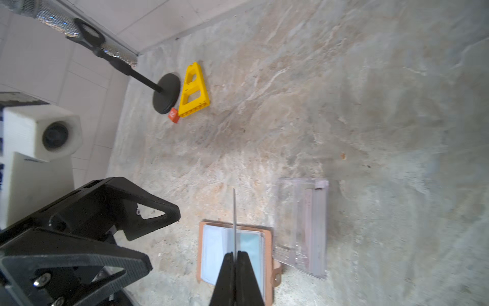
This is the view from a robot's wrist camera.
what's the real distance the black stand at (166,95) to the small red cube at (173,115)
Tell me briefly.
8.1 centimeters or so.
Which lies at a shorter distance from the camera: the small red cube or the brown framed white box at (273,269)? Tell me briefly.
That would be the brown framed white box.
